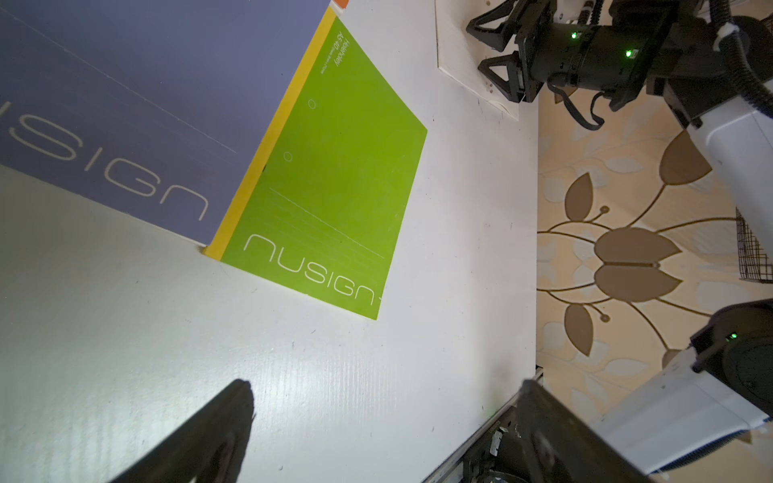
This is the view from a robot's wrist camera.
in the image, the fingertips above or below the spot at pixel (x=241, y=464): above
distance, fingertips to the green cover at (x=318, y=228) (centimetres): 15
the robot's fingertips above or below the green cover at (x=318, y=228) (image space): below
